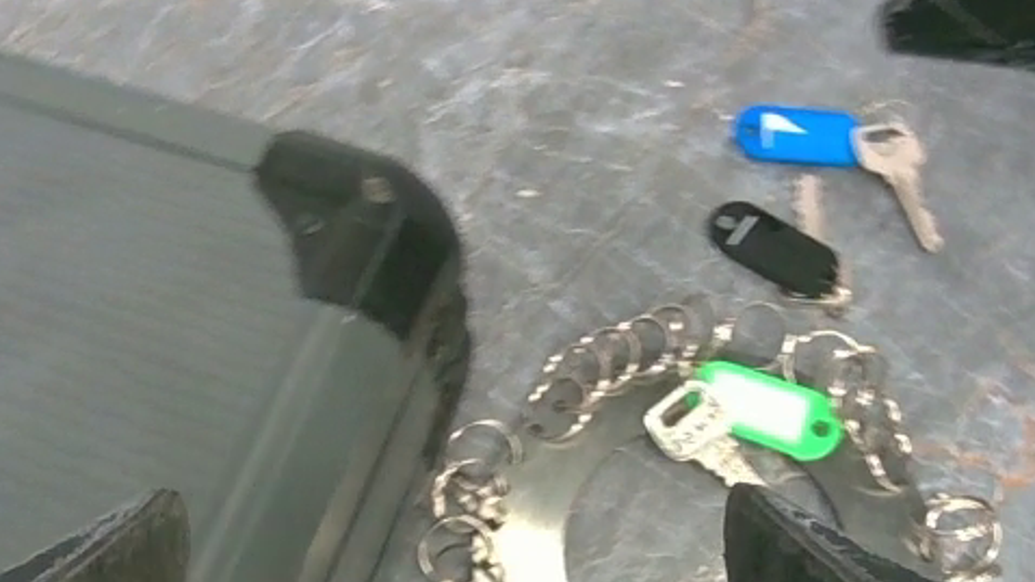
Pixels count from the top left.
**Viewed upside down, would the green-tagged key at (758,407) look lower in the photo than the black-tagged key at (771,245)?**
No.

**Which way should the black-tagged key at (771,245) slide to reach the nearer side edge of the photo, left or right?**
Right.

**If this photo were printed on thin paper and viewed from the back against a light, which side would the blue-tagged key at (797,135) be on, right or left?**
Left.

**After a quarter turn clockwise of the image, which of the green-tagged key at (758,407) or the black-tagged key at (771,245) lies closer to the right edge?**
The black-tagged key.

